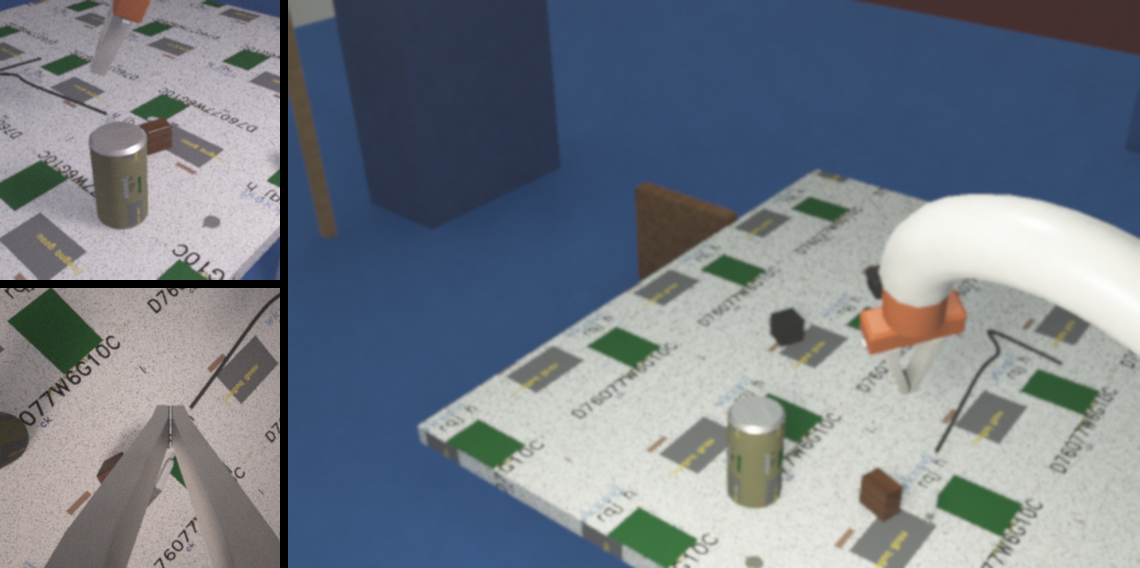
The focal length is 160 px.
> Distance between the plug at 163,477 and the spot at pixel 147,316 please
22.5 cm
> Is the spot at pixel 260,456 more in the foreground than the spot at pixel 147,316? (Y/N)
N
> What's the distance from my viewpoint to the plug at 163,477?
24.3 cm
